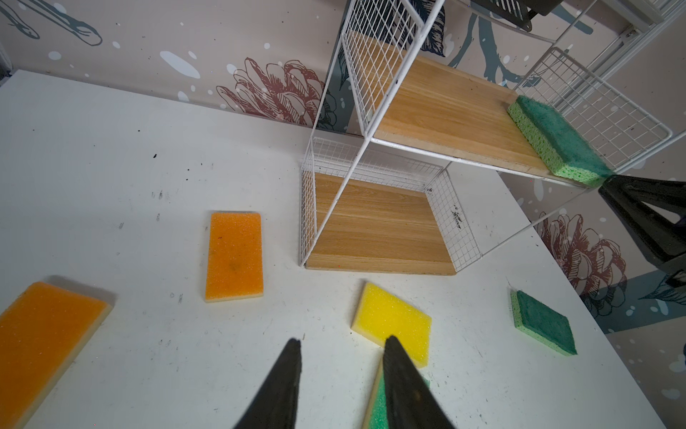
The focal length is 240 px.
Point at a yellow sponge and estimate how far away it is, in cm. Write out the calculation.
Location: (384, 316)
Edge pixels: (359, 305), (428, 344)
Apparent size = sqrt((428 - 359)^2 + (344 - 305)^2) = 79 px
Physical size: about 11.7 cm
Depth = focal length * physical size / apparent size = 240 * 11.7 / 79 = 35.5 cm
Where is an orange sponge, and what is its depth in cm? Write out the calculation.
Location: (234, 256)
Edge pixels: (234, 212), (234, 299)
Apparent size = 299 - 212 = 87 px
Physical size: about 11.6 cm
Depth = focal length * physical size / apparent size = 240 * 11.6 / 87 = 32.0 cm
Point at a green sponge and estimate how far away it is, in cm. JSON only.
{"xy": [539, 320], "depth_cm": 45.8}
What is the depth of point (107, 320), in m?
0.26
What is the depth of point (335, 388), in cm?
30.0
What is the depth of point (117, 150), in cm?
37.3
